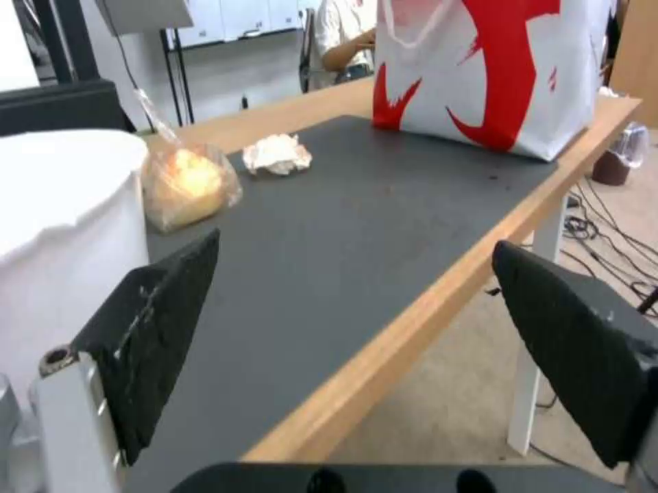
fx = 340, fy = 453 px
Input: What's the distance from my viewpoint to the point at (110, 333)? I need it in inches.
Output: about 2.9 in
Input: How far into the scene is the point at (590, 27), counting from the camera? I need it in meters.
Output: about 0.382 m
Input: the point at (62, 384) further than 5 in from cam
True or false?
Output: false
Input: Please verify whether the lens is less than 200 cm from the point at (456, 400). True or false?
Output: true
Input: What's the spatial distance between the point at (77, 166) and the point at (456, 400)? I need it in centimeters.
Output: about 122.2 cm
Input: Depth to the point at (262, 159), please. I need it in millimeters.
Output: about 456 mm
